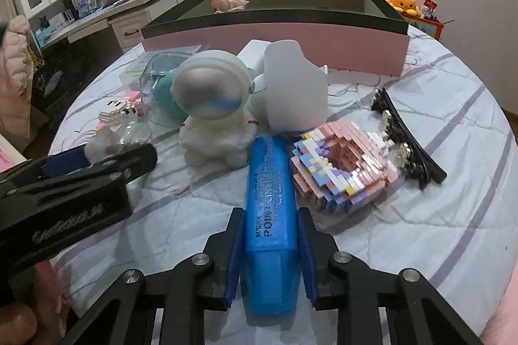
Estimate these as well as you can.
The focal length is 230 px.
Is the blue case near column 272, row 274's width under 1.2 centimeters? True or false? False.
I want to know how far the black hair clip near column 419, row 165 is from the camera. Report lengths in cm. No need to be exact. 12 centimeters.
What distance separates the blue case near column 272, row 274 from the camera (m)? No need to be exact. 0.09 meters.
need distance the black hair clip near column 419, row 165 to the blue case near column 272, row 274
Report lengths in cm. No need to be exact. 11 centimeters.
